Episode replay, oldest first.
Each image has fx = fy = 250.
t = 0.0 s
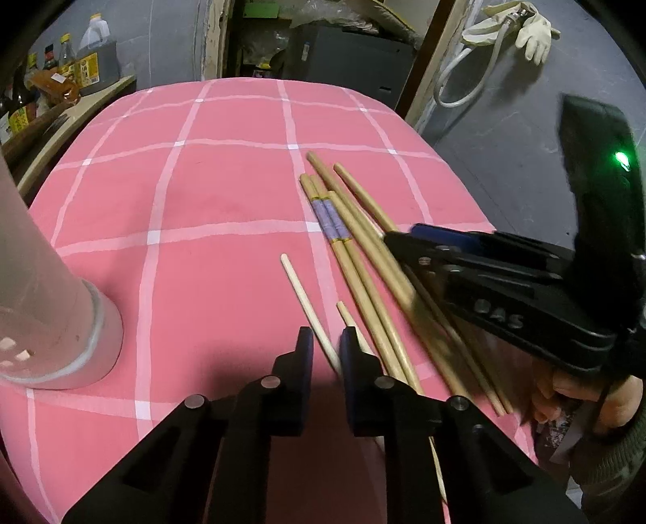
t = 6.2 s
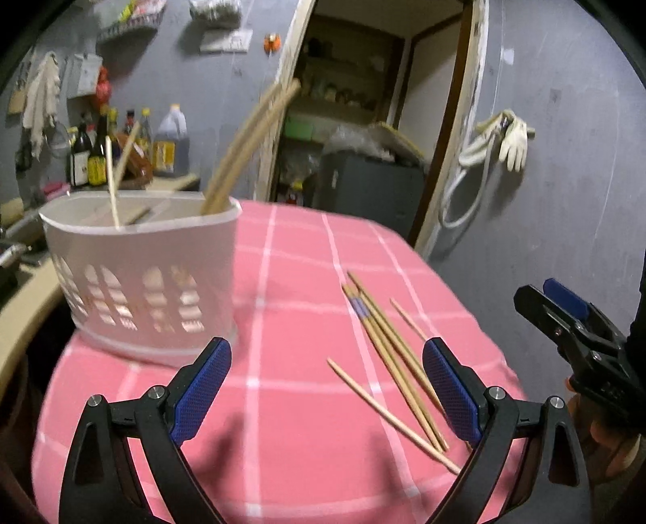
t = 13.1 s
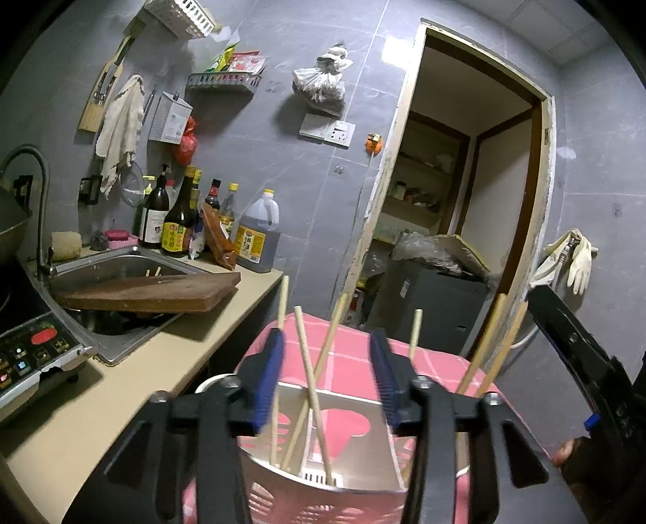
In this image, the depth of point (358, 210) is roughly 31.1 in.
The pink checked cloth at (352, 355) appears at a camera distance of 16.4 in.
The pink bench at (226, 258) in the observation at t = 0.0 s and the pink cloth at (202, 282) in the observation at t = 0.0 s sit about 0.8 in from each other.
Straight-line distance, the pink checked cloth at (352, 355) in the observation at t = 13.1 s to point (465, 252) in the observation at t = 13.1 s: 42.9 in.
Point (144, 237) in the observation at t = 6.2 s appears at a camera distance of 4.5 in.
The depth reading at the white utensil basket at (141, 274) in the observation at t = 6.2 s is 4.9 in.
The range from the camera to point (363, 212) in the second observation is 51.4 in.
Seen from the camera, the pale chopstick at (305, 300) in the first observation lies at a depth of 5.3 in.
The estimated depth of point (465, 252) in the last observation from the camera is 46.9 in.
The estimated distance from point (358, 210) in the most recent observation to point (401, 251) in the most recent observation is 27.6 in.
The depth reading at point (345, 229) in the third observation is 31.7 in.
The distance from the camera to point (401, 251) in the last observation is 55.1 in.
